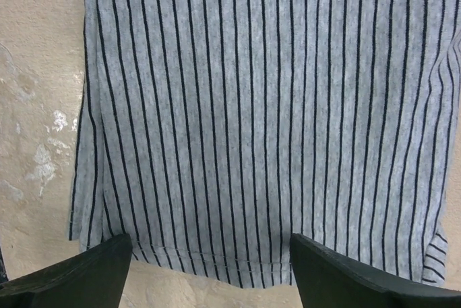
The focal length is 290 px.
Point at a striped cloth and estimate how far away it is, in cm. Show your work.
Pixel: (270, 107)
Edges: (77, 143), (452, 143)
Size in pixels = 452 - 77 = 375 px
Real size ≈ 18.9 cm
Depth = focal length · real size / size in pixels = 290 · 18.9 / 375 = 14.6 cm
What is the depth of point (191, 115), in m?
0.135
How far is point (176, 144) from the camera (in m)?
0.139
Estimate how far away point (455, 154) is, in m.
0.159
